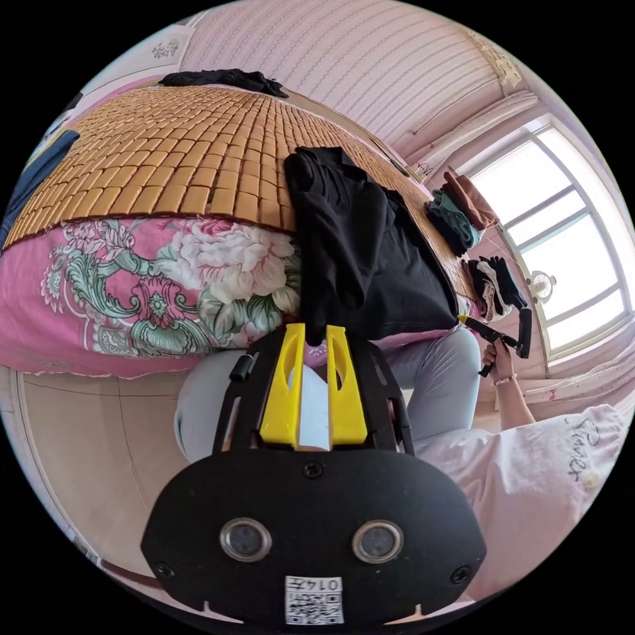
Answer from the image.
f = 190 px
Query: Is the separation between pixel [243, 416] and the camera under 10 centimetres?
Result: Yes.
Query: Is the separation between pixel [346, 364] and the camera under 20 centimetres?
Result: Yes.
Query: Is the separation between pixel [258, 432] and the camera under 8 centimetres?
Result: Yes.
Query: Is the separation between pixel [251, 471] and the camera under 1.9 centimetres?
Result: No.
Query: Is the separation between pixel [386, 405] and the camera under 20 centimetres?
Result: Yes.
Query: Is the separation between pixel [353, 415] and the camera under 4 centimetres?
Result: No.
